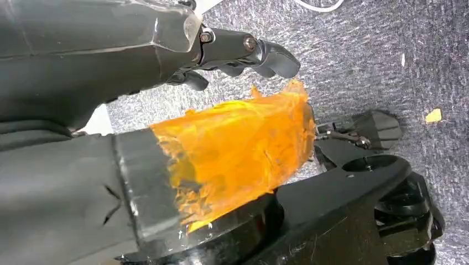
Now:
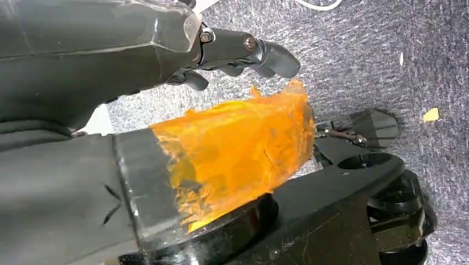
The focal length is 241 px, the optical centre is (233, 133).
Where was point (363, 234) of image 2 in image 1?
[371, 239]
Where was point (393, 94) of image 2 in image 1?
[395, 95]
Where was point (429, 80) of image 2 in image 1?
[431, 81]
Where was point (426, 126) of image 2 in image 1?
[429, 127]
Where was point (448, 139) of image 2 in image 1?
[451, 140]
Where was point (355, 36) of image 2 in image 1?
[356, 37]
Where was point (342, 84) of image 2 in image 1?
[344, 86]
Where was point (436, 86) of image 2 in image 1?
[438, 87]
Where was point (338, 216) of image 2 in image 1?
[346, 220]
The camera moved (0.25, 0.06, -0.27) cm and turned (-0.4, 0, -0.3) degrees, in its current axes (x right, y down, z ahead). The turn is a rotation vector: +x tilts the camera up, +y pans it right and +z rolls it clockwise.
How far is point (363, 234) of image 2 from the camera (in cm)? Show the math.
Same point in image 1: (371, 239)
Lens distortion: small
With the camera's turn undone = (371, 239) rotated by (0.4, 0, 0.3) degrees = (370, 238)
Shift in x = 370 − 363 = 7 px, too small to triangulate
Depth by eye ≈ 14.3 cm
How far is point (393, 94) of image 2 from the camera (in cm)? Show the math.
Same point in image 1: (395, 95)
Lens distortion: small
With the camera's turn undone = (395, 95) rotated by (0.4, 0, 0.3) degrees = (395, 94)
Shift in x = 395 − 393 = 2 px, too small to triangulate
Depth by eye ≈ 46.3 cm
